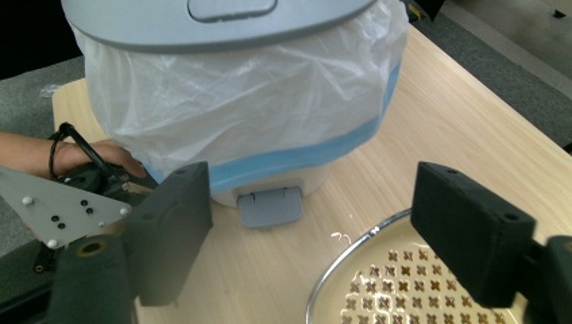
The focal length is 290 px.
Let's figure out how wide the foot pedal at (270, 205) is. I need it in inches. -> 1.5 inches
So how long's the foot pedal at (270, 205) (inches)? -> 2.6 inches
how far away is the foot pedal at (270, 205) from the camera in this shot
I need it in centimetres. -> 31.7 centimetres
